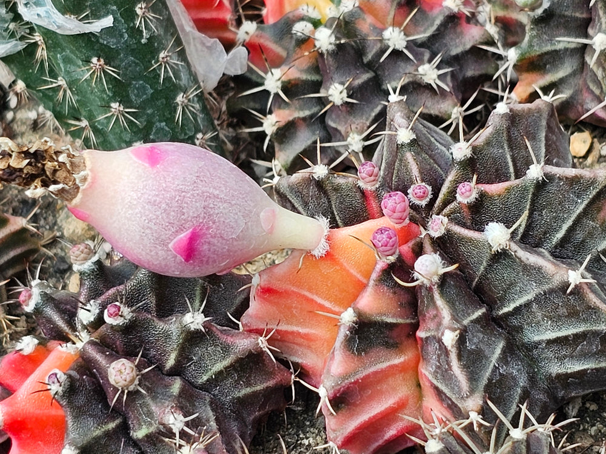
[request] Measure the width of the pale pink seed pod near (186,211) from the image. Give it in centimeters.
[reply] 1.2 centimeters
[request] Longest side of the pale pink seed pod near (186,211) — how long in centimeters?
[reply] 2.3 centimeters
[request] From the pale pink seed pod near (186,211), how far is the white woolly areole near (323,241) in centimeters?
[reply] 1.7 centimeters
